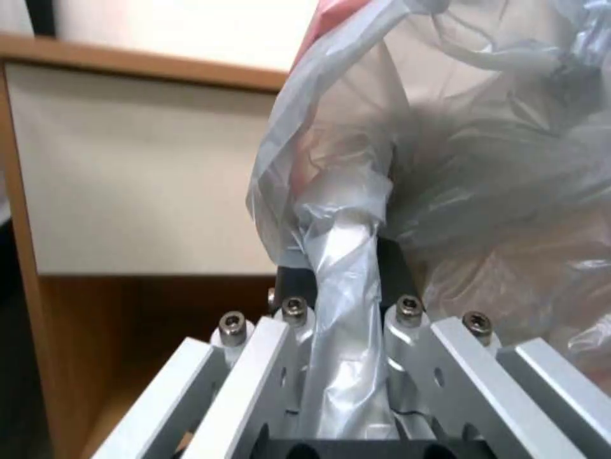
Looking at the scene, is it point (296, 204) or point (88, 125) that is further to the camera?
point (88, 125)

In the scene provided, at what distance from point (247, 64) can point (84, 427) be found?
1.626 ft

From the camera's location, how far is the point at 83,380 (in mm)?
390

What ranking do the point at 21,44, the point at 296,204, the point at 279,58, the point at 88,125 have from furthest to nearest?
the point at 279,58, the point at 88,125, the point at 21,44, the point at 296,204

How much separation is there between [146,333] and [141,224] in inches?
13.41

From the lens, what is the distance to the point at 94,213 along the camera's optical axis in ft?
0.951

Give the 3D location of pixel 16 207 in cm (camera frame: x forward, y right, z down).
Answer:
(27.6, -26.2, -1.4)

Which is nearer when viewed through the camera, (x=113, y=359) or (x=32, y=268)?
(x=32, y=268)

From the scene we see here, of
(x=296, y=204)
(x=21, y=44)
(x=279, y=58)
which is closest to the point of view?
(x=296, y=204)

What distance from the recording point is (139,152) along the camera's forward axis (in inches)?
11.19

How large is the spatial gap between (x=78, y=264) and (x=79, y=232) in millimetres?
25

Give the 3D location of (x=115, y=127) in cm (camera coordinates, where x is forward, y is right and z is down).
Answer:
(27.5, -17.1, -6.8)

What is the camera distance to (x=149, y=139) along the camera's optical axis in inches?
11.12

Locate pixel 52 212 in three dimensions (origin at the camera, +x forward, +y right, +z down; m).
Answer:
(0.283, -0.236, -0.011)

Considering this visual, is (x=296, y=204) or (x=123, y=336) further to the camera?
(x=123, y=336)

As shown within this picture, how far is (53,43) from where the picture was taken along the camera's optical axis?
237 mm

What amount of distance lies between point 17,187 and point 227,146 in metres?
0.186

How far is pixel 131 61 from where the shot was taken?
9.82 inches

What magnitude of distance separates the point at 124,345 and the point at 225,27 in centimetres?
45.4

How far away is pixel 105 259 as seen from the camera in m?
0.303

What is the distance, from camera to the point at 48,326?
31.4 cm

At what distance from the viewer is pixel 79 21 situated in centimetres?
51.4
